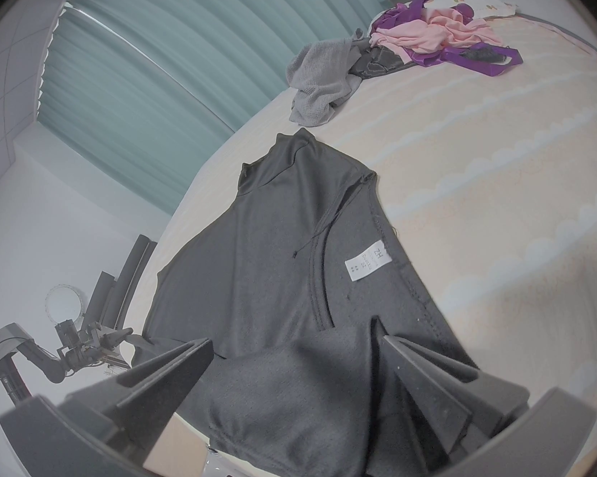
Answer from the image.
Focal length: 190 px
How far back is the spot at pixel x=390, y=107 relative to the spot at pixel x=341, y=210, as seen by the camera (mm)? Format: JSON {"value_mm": 45}
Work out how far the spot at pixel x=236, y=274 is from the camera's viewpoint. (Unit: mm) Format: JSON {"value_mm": 218}
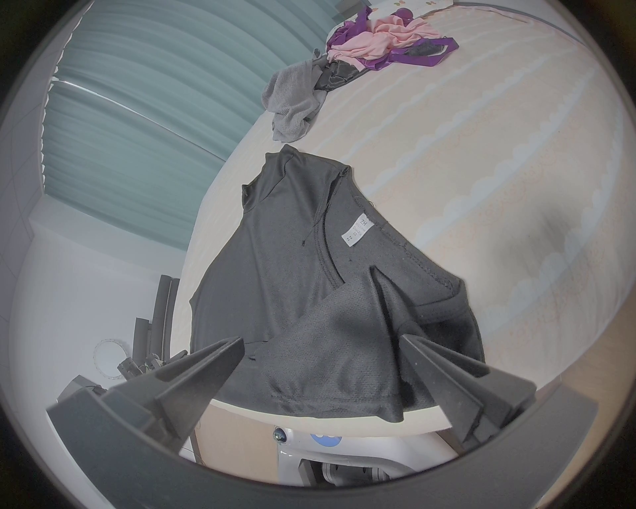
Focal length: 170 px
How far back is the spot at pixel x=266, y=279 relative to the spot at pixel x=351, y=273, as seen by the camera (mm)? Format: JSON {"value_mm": 78}
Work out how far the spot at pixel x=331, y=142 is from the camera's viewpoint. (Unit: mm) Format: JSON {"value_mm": 244}
